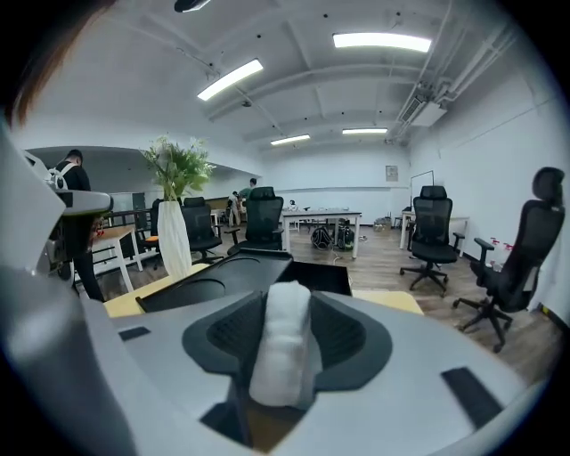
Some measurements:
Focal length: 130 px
camera distance: the vase at (x=174, y=239) less than point (x=277, y=199)?
(A) No
(B) Yes

(B)

What depth does the camera see the box at (x=266, y=272) at?
(A) 0.49 m
(B) 0.23 m

(B)

At what distance from the camera does point (x=321, y=161) appear?
(A) 4.49 m
(B) 7.36 m

(A)

How much further from the camera does point (x=211, y=161) appear to be than point (x=401, y=275)?
(A) 0.44 m
(B) 1.85 m
(C) 3.78 m
(D) 0.90 m

(B)

What is the depth value of point (x=186, y=147)?
(A) 2.48 m
(B) 1.17 m

(A)

Guess how far point (x=283, y=182) is from the lens.
(A) 14.12 m
(B) 5.21 m
(C) 8.57 m
(D) 23.25 m

(B)

How far apart, point to point, are the box at (x=266, y=272) and the vase at (x=174, y=239)?
(A) 0.15 m
(B) 0.23 m

(B)

